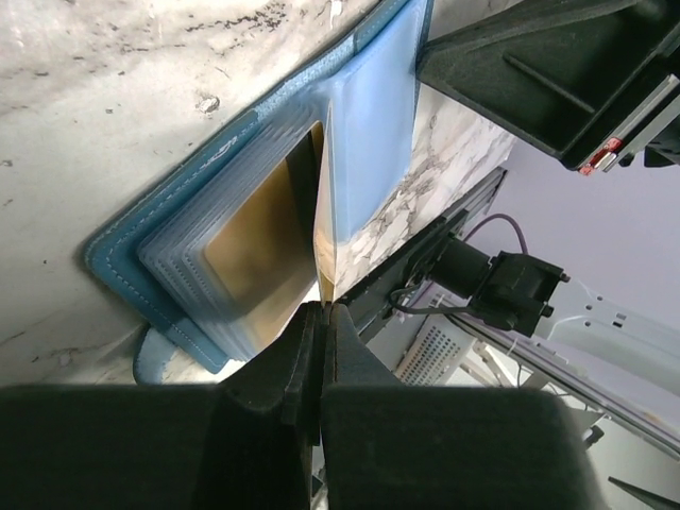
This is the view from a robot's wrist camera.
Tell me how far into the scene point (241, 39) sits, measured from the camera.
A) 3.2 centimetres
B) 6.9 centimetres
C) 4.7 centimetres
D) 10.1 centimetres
D) 10.1 centimetres
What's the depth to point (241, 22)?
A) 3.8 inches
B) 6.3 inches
A) 3.8 inches
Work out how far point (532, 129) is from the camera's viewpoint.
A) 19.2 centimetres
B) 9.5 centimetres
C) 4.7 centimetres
A) 19.2 centimetres
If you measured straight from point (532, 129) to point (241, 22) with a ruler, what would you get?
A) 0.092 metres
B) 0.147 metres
B) 0.147 metres
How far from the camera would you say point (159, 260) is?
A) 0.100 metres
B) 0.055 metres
A) 0.100 metres
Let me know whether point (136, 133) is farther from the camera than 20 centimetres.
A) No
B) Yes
A) No
